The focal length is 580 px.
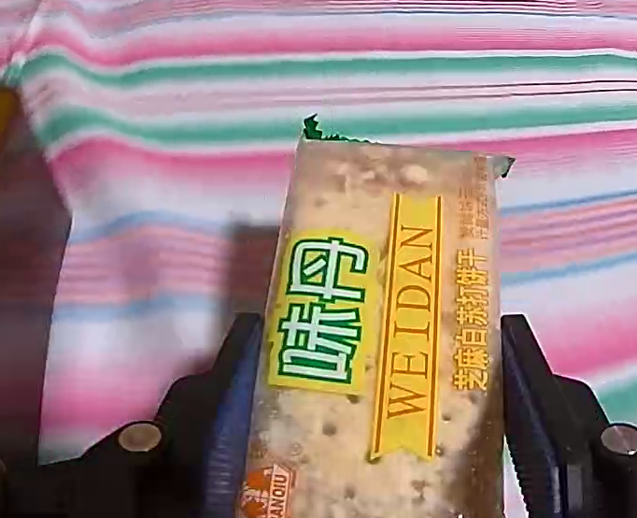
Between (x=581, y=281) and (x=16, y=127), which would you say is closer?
(x=16, y=127)

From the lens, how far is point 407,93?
24.4cm

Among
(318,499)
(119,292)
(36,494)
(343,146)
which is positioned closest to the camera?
(36,494)

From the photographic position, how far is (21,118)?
0.483ft

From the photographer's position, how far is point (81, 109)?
21.7 centimetres

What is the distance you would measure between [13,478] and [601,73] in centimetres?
30.4

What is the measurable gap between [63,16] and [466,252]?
0.27 m

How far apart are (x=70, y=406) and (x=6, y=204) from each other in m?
0.06

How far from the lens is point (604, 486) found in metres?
0.07

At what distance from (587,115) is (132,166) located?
7.96 inches

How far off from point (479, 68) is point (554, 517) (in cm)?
23.5

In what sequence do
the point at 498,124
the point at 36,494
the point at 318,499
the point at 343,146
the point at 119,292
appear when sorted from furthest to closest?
the point at 498,124 > the point at 119,292 > the point at 343,146 > the point at 318,499 > the point at 36,494

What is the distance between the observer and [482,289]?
114mm

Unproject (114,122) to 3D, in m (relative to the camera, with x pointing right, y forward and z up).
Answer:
(-0.083, 0.217, 0.053)

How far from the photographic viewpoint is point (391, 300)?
0.11 m

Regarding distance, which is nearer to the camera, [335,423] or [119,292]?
[335,423]

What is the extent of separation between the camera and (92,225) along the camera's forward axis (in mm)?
186

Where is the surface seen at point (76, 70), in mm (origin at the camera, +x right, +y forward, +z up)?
(-114, 238, 82)

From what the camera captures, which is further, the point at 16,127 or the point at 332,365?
the point at 16,127

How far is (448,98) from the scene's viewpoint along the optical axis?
24.4 cm

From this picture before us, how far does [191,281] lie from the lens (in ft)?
0.57

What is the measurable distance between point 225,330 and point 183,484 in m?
0.09

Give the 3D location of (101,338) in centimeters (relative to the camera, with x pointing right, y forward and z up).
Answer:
(-6.4, 16.0, -2.5)
